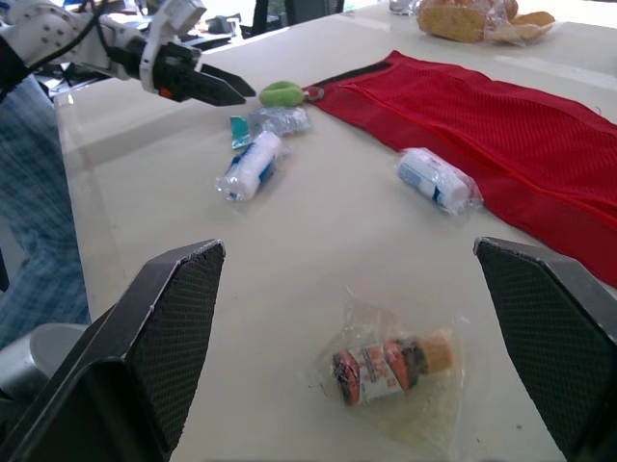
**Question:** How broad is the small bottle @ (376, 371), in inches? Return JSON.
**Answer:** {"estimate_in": 1.0}

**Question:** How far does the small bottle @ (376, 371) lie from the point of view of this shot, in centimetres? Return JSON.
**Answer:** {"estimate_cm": 19.5}

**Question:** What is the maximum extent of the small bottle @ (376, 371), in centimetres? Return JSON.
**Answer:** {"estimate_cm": 6.5}

